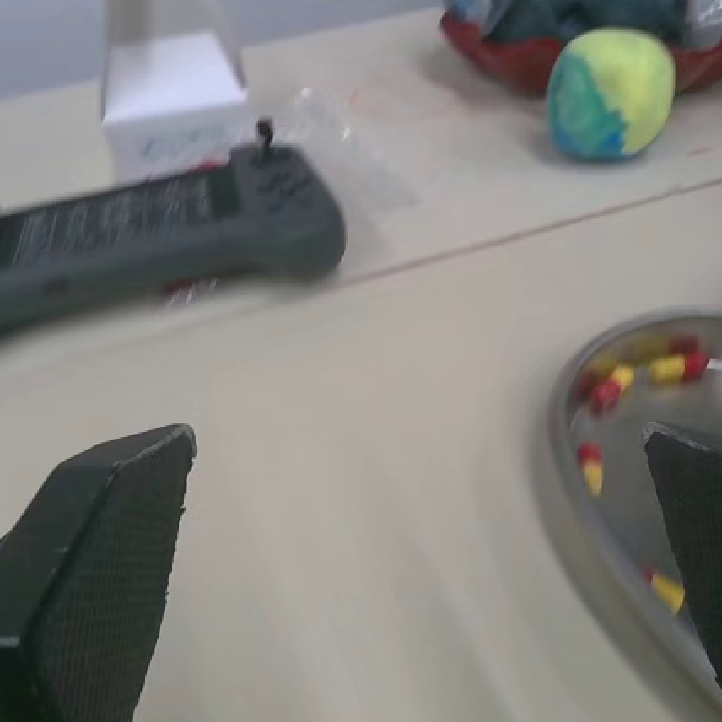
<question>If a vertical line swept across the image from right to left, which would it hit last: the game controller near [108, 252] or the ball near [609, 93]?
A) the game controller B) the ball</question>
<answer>A</answer>
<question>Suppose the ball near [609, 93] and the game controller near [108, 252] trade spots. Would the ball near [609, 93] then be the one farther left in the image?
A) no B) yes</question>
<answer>B</answer>
